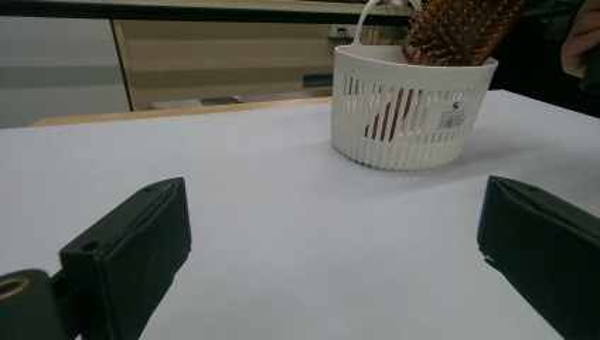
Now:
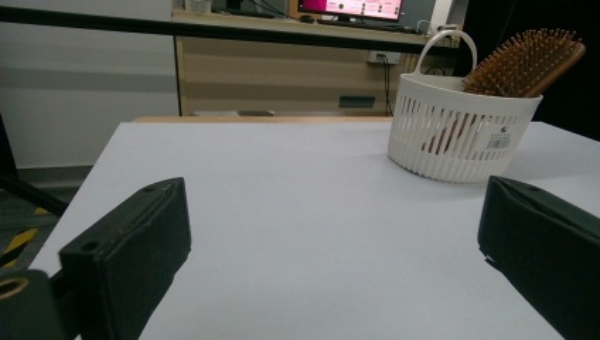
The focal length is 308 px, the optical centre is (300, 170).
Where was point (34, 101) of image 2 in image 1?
out of view
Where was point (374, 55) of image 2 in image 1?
[334, 30]
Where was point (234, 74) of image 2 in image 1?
[185, 59]
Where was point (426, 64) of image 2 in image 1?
[390, 36]
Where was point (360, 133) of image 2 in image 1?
[304, 119]
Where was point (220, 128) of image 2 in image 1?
[135, 126]
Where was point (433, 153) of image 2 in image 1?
[378, 139]
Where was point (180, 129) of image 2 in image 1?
[83, 132]
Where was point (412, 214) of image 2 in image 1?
[351, 219]
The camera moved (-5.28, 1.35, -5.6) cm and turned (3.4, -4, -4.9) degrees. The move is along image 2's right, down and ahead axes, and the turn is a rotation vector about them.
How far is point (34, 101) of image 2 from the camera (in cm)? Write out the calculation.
Same point in image 1: out of view, so can't triangulate
Estimated depth: about 119.1 cm
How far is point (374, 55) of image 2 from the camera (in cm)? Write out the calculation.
Same point in image 1: (334, 30)
Lens distortion: small
Without the rotation = (334, 30) rotated by (-3.4, 4, 4.9) degrees = (366, 54)
Parallax in x = 366 - 374 = -8 px, too small to triangulate
Estimated depth: about 156.4 cm
